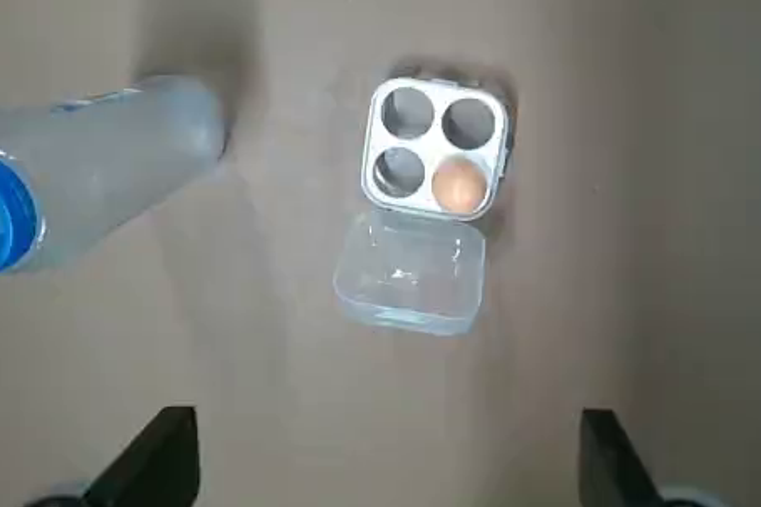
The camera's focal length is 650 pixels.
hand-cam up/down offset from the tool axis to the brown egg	25 mm up.
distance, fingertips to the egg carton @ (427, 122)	370 mm.
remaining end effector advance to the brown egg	331 mm.
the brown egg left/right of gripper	Right.
